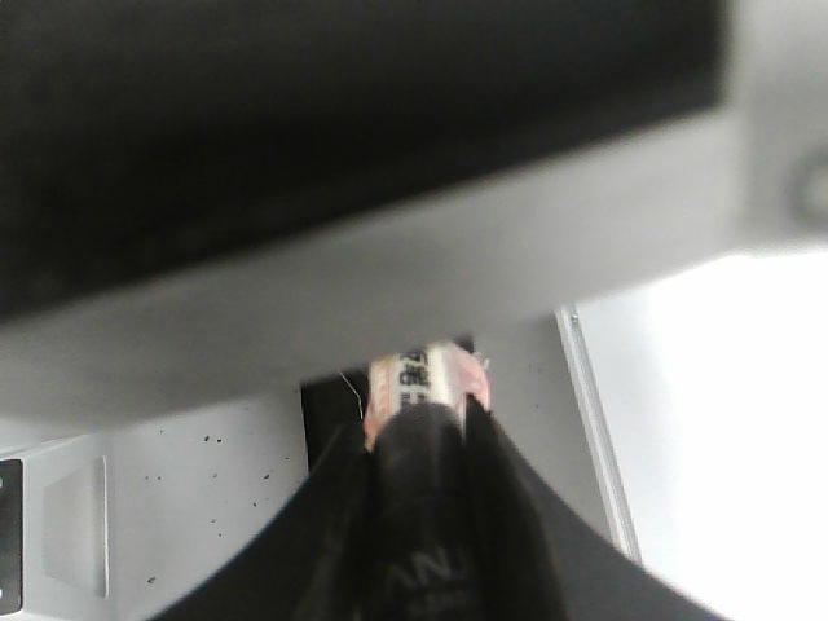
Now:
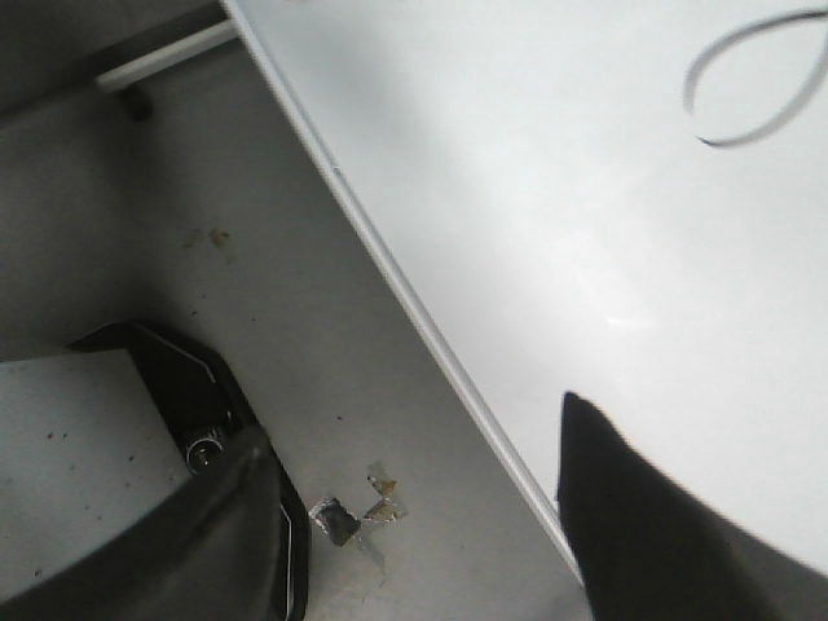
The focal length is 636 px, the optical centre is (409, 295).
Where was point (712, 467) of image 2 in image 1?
out of view
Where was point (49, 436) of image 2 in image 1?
[206, 440]
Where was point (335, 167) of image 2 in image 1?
[580, 319]
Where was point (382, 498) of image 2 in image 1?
hidden
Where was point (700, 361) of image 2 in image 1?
out of view
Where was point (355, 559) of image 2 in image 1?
out of view
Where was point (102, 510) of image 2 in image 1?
[224, 531]
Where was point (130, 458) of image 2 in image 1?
[264, 480]
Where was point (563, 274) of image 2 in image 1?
out of view
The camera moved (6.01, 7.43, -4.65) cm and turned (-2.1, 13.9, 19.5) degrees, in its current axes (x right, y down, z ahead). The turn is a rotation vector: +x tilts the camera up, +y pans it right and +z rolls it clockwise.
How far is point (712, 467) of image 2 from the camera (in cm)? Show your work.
In image 1: out of view, so can't triangulate
Depth by eye ≈ 33.3 cm
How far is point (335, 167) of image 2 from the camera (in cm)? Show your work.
In image 1: (580, 319)
Lens distortion: small
With the camera's turn undone = (580, 319) rotated by (2.1, -13.9, -19.5) degrees = (419, 265)
Disparity in y = 265 - 167 = 98 px
Pixels from centre = 265 - 295 = -30 px
Depth = (focal length × move down - pixels from centre × move ahead) / disparity = (636 × 7.43 - (-30) × (-4.65)) / 98 = (4725.48 - 139.5) / 98 = 4585.98 / 98 = 46.8 cm
